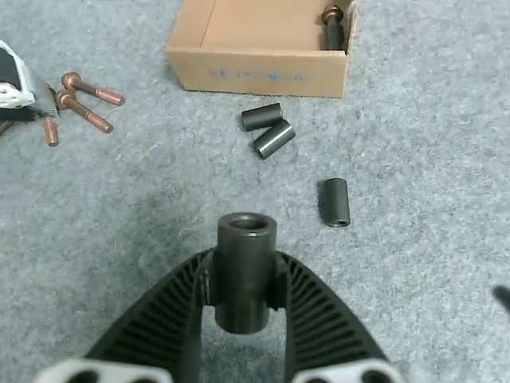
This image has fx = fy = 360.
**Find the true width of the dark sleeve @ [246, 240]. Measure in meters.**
0.022m

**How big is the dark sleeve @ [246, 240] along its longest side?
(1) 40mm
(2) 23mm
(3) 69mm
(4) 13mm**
(1)

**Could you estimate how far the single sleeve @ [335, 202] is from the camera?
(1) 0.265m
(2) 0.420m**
(1)

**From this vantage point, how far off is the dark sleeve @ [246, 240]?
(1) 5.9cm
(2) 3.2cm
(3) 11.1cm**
(3)

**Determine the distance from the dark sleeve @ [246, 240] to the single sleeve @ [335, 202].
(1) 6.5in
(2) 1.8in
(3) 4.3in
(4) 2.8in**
(1)

